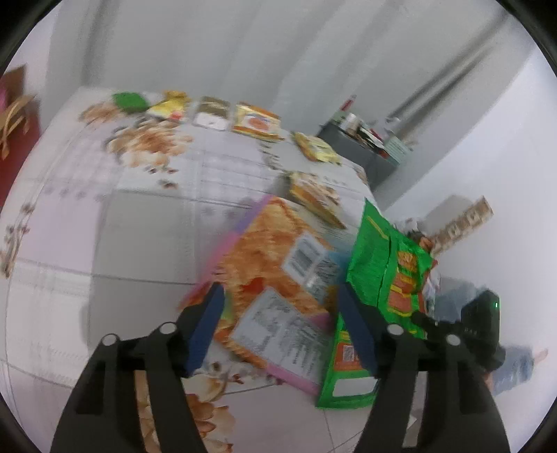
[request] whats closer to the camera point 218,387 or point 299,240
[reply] point 218,387
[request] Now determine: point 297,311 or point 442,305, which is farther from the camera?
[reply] point 442,305
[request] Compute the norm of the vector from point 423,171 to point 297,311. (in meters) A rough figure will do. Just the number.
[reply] 1.40
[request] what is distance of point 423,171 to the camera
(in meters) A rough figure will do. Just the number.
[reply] 1.12
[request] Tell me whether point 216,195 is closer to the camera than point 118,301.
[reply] no
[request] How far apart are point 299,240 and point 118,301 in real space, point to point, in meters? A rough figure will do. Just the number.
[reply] 0.17
